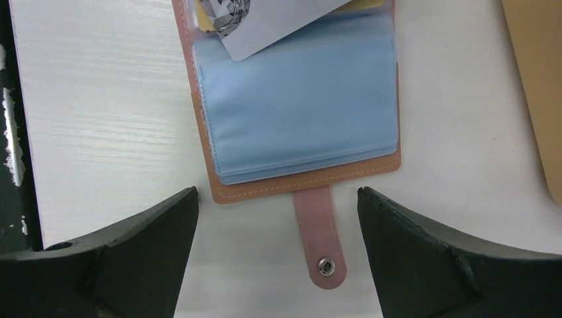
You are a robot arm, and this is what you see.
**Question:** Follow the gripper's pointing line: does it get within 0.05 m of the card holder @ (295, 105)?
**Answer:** Yes

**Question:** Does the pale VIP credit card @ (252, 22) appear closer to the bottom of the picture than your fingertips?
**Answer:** No

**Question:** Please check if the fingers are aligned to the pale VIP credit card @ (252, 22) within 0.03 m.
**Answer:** No

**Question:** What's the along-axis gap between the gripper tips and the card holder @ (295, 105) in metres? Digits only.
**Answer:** 0.028

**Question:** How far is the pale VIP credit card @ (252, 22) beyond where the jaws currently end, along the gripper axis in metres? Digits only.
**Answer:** 0.045

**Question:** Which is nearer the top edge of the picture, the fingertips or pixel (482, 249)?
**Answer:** The fingertips

